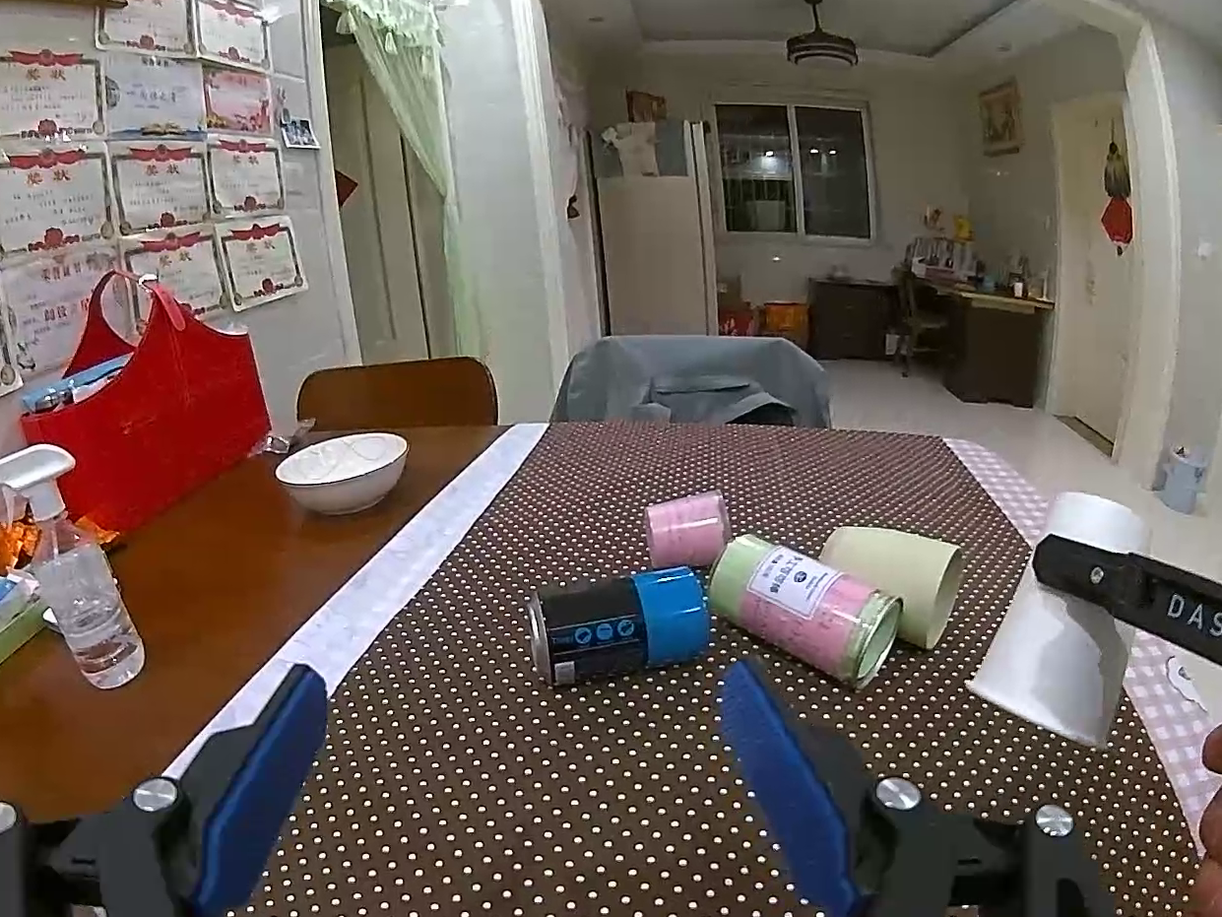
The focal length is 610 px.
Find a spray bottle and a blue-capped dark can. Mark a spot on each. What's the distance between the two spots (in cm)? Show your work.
Spray bottle: at (71, 568), depth ~ 39.9 cm
Blue-capped dark can: at (651, 618), depth ~ 37.6 cm
Difference across the image ~ 45.5 cm
Depth difference = 39.9 - 37.6 = 2.3 cm
Straight-line distance = sqrt(difference across the image**2 + depth difference**2) = sqrt(45.5**2 + 2.3**2) = 45.6 cm
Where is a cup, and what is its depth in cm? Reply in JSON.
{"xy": [919, 568], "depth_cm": 35.5}
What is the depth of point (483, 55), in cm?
199.0
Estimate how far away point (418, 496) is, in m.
0.73
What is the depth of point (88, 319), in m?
0.81
